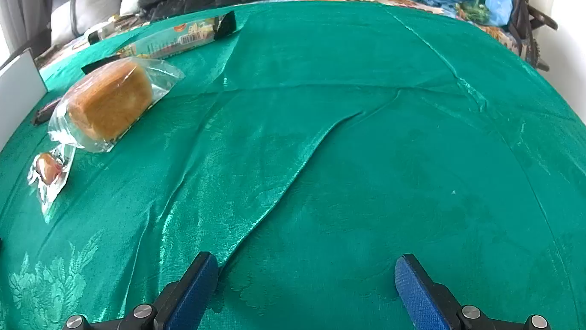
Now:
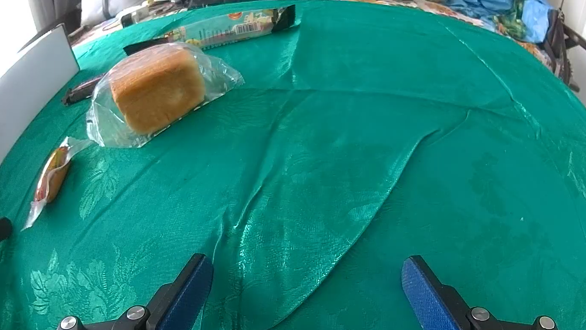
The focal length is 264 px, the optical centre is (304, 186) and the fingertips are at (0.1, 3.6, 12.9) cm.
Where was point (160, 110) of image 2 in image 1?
[120, 115]
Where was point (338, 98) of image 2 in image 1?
[263, 94]
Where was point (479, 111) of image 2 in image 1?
[411, 90]
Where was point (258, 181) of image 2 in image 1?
[182, 176]
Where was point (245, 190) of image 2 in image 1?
[170, 185]
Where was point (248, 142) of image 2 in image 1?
[176, 143]
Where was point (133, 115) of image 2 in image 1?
[99, 123]
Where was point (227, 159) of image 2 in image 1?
[159, 159]
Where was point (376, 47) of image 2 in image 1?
[313, 41]
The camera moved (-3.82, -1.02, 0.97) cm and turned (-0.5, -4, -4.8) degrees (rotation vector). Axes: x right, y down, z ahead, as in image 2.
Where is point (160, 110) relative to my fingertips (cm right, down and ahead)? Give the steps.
Match in image 1: (120, 115)
Lens distortion: too large to triangulate
Estimated depth ≈ 15.8 cm
Right of the camera ≈ -10.0 cm
Down from the camera ≈ -5.2 cm
From the fingertips = (right, down, depth) - fingertips = (-10.0, -5.2, 15.8) - (0.1, 3.6, 12.9) = (-10.1, -8.8, 2.9) cm
If I closed now, would that point be between the fingertips? no
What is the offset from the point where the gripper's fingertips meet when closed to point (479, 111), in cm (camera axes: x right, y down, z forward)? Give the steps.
Match in image 1: (411, 90)
Lens distortion: too large to triangulate
Estimated depth ≈ 18.4 cm
Right of the camera ≈ 15.0 cm
Down from the camera ≈ -6.4 cm
From the fingertips = (right, down, depth) - fingertips = (15.0, -6.4, 18.4) - (0.1, 3.6, 12.9) = (14.9, -10.0, 5.5) cm
If I closed now, would that point be between the fingertips? no
